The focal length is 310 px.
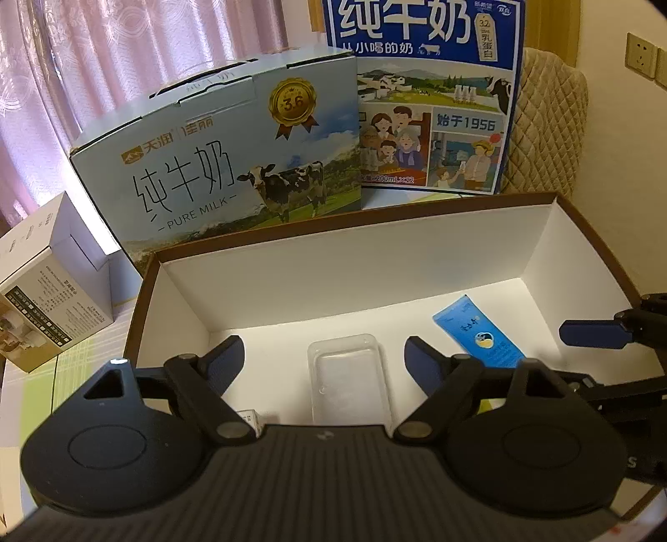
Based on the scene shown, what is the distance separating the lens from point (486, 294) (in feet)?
0.927

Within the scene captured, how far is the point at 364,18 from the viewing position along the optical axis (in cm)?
25.1

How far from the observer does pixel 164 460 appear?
0.045 m

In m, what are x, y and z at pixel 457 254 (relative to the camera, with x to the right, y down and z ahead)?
(0.112, -0.009, 0.248)

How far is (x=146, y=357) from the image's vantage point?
0.168 m

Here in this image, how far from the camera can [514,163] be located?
1.543 feet

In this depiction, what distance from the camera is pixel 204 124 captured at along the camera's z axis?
0.738ft

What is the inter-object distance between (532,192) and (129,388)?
280 millimetres

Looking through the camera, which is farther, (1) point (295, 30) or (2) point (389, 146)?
(1) point (295, 30)

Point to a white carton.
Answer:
(46, 292)

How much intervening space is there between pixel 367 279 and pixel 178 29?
112.0 cm

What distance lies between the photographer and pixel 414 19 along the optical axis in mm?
240

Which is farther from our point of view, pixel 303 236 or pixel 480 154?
pixel 480 154

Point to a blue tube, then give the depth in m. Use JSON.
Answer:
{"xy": [480, 338], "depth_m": 0.247}

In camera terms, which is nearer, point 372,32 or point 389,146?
point 372,32

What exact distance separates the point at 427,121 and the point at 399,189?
0.108 meters

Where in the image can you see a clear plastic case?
[349, 377]

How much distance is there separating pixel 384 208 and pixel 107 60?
1.173 meters

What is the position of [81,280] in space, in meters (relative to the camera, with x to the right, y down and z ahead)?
(-0.266, 0.016, 0.263)

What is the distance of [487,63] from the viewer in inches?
10.04
